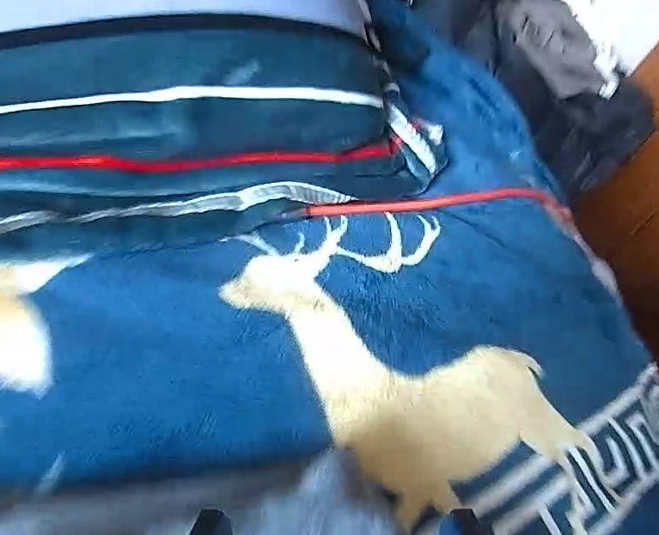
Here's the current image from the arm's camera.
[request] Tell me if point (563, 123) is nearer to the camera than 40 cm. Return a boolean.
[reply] False
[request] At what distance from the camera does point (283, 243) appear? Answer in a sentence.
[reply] It's roughly 27.7 cm from the lens.
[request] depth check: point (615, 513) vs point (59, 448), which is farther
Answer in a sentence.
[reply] I'd go with point (615, 513).
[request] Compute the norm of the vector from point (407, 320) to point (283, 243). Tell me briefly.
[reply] Close to 7.6 cm.
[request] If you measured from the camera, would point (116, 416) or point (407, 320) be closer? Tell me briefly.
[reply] Point (116, 416), it seems.
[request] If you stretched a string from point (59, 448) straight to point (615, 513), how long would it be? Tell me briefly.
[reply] Close to 29.7 cm.
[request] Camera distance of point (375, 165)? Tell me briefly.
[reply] Roughly 32.8 cm.
